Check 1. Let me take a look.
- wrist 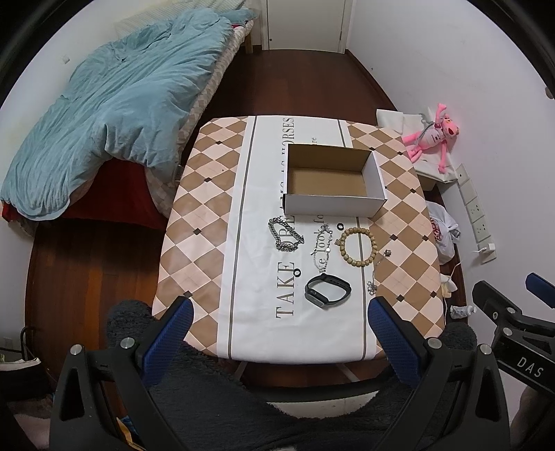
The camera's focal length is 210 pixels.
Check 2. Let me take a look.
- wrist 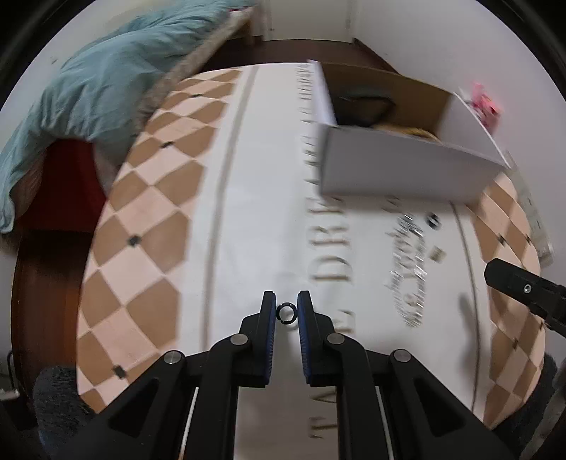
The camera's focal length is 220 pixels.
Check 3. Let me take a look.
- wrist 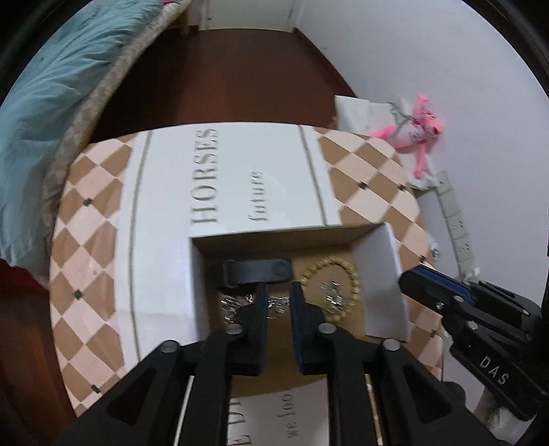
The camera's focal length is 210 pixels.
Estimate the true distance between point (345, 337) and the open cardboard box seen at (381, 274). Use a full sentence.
distance from point (345, 337) to the open cardboard box seen at (381, 274) is roughly 14.1 cm
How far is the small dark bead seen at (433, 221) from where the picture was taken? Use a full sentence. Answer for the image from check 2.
The range from the camera to the small dark bead seen at (433, 221) is 16.3 cm.
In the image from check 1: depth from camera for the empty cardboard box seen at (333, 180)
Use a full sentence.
The camera depth at the empty cardboard box seen at (333, 180) is 42.5 cm.
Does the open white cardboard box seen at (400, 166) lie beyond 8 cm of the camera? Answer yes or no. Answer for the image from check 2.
yes
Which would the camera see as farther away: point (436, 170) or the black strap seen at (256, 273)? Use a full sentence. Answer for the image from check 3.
Comparing how far point (436, 170) and the black strap seen at (256, 273) are from the camera, the farther is point (436, 170).
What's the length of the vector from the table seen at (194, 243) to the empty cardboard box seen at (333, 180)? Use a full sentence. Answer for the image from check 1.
In the real scene, the table seen at (194, 243) and the empty cardboard box seen at (333, 180) are separated by 30.4 cm, point to point.
